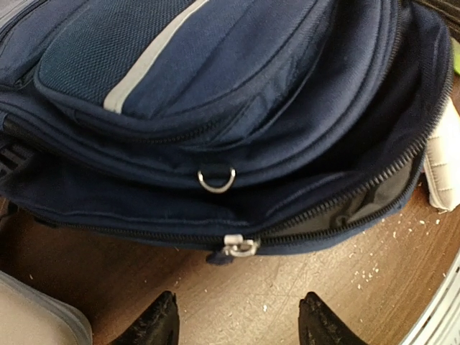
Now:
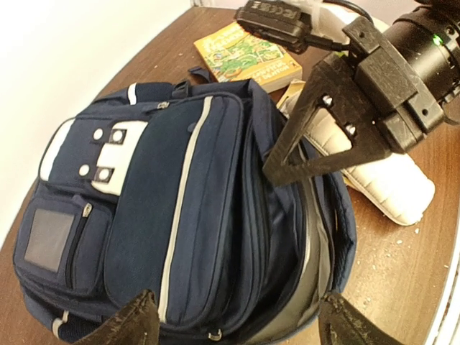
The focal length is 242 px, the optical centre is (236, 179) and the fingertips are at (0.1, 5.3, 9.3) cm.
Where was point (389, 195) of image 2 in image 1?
[450, 161]
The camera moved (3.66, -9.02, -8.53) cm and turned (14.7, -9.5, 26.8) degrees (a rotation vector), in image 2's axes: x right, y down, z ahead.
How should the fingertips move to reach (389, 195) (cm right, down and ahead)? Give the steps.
Same point in image 1: (450, 161)
Lens distortion: too large to triangulate
Depth by eye: about 23.4 cm
Right of the camera: about 17.2 cm
Down from the camera: about 1.7 cm
From the fingertips = (right, down, depth) - fingertips = (17.2, 1.7, 23.4) - (0.1, 5.3, 9.3) = (17.1, -3.6, 14.1) cm
Would the fingertips close on that exact spot? no
